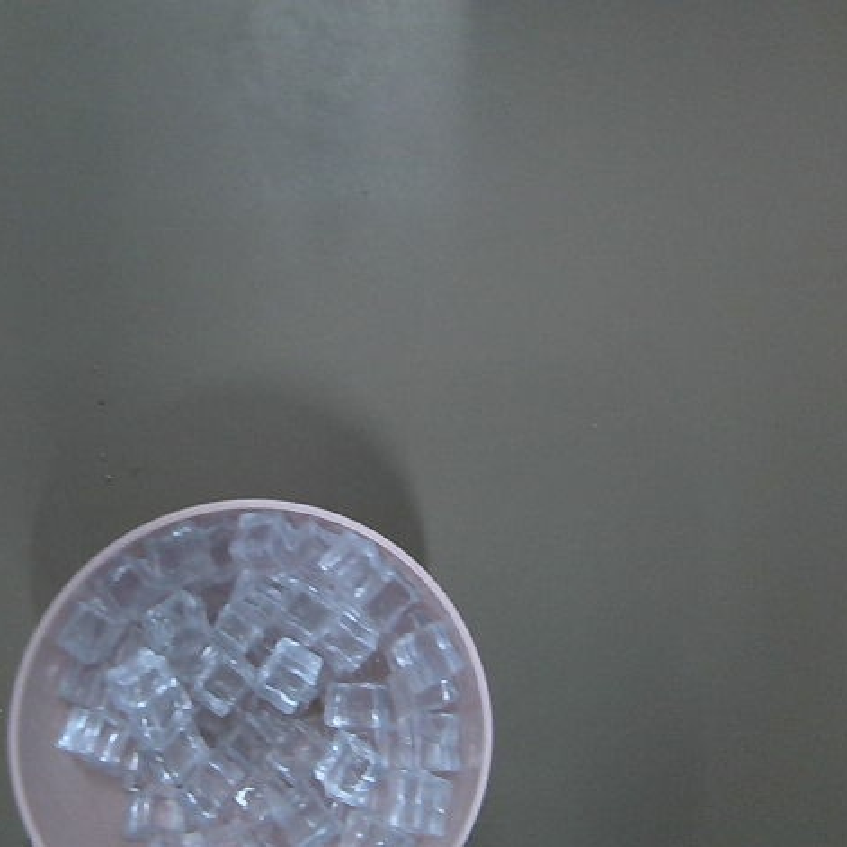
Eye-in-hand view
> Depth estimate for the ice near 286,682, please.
It's about 39 cm away.
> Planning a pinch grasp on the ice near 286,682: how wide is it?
I'd estimate 3 cm.
